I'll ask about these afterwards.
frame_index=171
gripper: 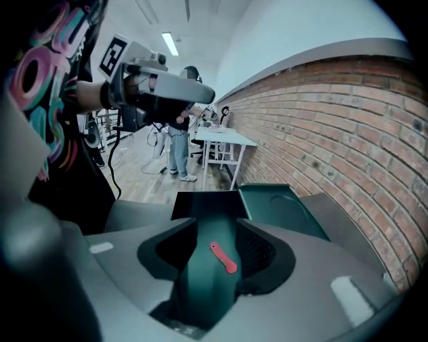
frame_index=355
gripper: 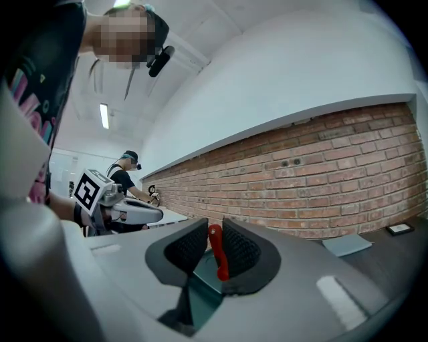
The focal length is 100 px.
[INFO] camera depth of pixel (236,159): 75.6 centimeters.
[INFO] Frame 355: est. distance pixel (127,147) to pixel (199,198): 398.8 centimeters.
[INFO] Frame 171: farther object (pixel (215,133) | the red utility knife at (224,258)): Pixel (215,133).
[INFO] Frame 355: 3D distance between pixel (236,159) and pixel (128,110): 319.3 centimeters.
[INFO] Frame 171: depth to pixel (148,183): 125.2 centimeters.
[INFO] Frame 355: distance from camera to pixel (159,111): 226.8 centimeters.
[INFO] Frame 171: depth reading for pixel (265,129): 83.7 centimeters.
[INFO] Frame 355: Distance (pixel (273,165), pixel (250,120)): 30.8 centimeters.
